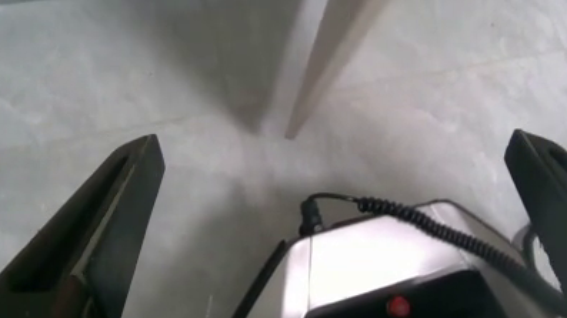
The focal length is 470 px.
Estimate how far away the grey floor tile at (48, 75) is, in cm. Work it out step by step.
True size ≈ 26.4 cm
Opposite edges: (40, 1), (55, 139)
Size in pixels = √((55 - 40)² + (139 - 1)²) = 139 px
Depth = focal length · true size / size in pixels = 470 · 26.4 / 139 = 89.3 cm
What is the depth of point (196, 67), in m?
0.905
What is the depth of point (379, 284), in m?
0.632
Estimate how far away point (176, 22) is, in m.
0.915
